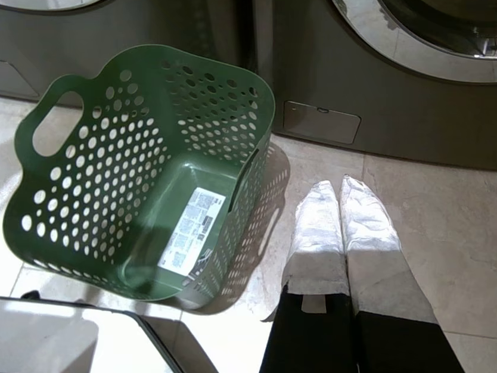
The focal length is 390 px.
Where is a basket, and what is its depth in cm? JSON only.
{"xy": [130, 207], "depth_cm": 77.7}
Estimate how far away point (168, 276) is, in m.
0.796
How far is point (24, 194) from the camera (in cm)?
52.6
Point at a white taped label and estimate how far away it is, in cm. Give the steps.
Pixel: (180, 254)
Edges: (172, 271), (212, 191)
Apparent span = √((212 - 172)² + (271 - 191)²) = 89 px
True span ≈ 19.2 cm
Depth = focal length · true span / apparent span = 390 · 19.2 / 89 = 84.1 cm
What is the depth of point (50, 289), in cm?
77.5
